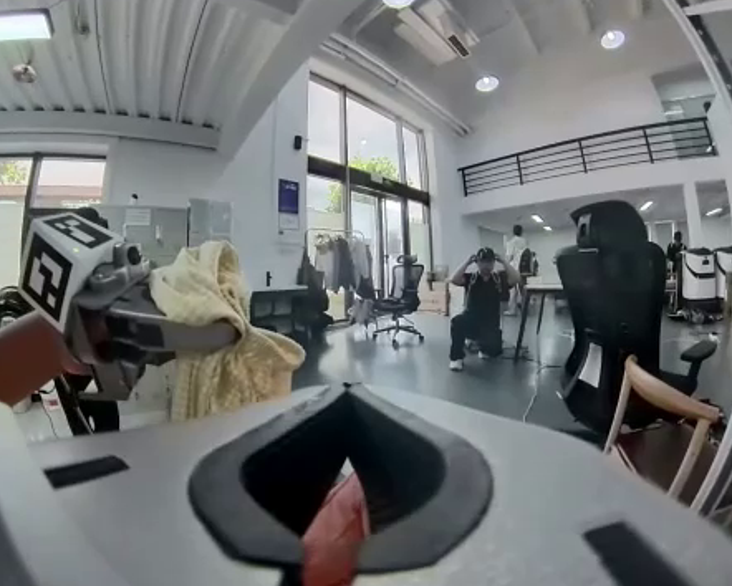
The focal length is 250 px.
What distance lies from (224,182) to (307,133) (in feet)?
5.029

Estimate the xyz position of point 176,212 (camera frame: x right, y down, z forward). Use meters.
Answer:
(-1.754, -0.712, 1.877)

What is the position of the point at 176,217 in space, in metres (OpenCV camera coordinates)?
(-1.750, -0.664, 1.881)

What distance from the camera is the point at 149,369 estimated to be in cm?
181.7

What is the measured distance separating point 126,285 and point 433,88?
675.9 cm

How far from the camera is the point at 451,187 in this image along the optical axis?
600.0 centimetres

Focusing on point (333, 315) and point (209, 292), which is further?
point (333, 315)

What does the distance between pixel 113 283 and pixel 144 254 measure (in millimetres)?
2374

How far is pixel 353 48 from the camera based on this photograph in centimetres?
310.7

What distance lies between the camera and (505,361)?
94.73 inches

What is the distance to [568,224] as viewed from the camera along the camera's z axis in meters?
5.960

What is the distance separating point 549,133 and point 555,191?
4.535ft

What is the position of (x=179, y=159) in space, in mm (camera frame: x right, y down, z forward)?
(-2099, -1468, 2147)

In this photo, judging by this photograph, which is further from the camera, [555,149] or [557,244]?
[557,244]

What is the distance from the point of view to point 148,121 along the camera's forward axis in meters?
1.749

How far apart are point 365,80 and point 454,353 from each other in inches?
194.51

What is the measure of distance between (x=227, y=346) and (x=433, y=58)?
20.219ft

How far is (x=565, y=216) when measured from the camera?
5.599 meters

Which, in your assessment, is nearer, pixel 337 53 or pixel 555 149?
pixel 337 53

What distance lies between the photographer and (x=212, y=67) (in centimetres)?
132.8

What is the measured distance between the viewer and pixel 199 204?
6.621 feet

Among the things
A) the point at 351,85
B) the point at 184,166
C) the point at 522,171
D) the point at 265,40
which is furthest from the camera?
the point at 522,171

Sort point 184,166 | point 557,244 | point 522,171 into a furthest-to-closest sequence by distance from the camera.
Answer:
point 557,244
point 522,171
point 184,166
